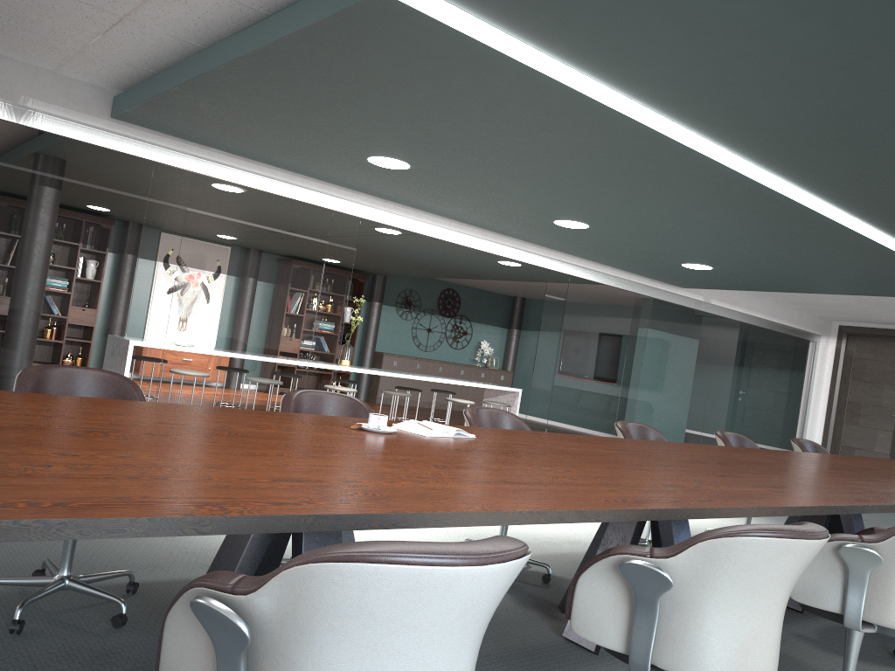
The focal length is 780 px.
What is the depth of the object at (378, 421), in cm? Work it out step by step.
Edge pixels: (357, 423), (396, 431)
True span ≈ 13.6 cm
Span in pixels = √((396 − 357)² + (431 − 423)²) = 40 px
Distance from the camera = focal length × true span ÷ span in pixels = 780 × 13.6 ÷ 40 = 265.2 cm
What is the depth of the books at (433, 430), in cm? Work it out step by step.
Edge pixels: (396, 423), (474, 438)
True span ≈ 29.6 cm
Span in pixels = √((474 − 396)² + (438 − 423)²) = 79 px
Distance from the camera = focal length × true span ÷ span in pixels = 780 × 29.6 ÷ 79 = 292.3 cm
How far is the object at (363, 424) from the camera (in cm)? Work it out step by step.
Edge pixels: (344, 423), (380, 428)
True span ≈ 12.2 cm
Span in pixels = √((380 − 344)² + (428 − 423)²) = 36 px
Distance from the camera = focal length × true span ÷ span in pixels = 780 × 12.2 ÷ 36 = 264.3 cm
